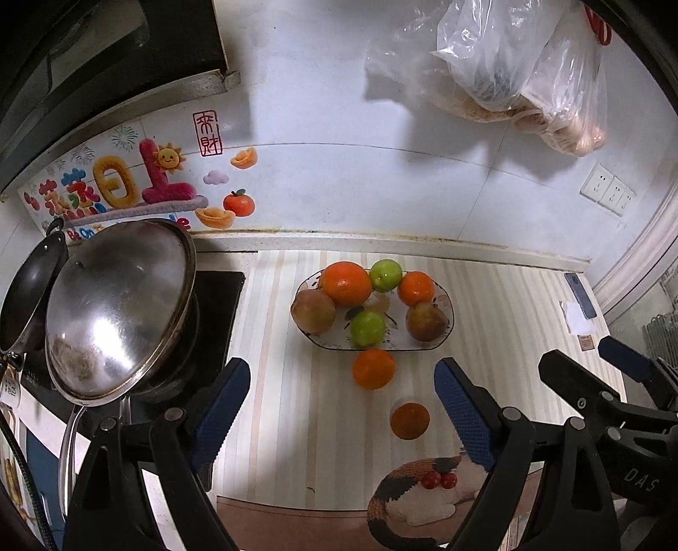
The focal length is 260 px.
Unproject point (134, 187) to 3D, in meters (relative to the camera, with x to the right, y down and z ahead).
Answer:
(-0.411, -0.199, 0.364)

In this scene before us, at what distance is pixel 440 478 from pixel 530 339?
1.119 ft

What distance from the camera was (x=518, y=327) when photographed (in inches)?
17.69

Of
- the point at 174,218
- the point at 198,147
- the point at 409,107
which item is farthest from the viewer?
the point at 174,218

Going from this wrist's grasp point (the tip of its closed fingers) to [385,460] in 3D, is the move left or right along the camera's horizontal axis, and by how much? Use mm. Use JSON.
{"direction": "right", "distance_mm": 63}

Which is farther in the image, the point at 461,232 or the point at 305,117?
the point at 461,232

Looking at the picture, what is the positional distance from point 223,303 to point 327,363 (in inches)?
8.56

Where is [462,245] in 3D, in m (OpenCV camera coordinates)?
(0.260, -0.092, 0.513)

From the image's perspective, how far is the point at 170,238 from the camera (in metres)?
0.314

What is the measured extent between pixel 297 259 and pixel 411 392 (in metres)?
0.326

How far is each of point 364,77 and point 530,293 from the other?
0.571 metres

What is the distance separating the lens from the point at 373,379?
34.1 centimetres

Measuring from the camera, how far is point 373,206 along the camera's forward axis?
449mm

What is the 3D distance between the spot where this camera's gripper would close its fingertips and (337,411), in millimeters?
266

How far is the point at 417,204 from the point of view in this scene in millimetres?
443

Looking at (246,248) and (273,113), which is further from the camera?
(246,248)

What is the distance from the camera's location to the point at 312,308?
36.0cm

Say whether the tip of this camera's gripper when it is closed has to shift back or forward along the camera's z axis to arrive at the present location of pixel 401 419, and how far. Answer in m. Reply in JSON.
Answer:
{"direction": "forward", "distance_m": 0.178}

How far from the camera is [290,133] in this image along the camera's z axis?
0.328 m

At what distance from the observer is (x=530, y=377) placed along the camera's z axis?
0.385 m

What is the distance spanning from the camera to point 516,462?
1.90 inches

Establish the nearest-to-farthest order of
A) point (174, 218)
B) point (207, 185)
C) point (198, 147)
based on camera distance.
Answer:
point (198, 147) < point (207, 185) < point (174, 218)

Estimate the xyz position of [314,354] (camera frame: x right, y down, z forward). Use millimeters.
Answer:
(-43, 105, 402)

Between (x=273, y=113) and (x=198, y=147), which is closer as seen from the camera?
(x=273, y=113)

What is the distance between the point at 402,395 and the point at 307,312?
0.195 meters

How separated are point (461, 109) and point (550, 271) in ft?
1.847

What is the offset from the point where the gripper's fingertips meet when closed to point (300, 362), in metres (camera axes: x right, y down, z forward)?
(-0.064, 0.082, 0.262)
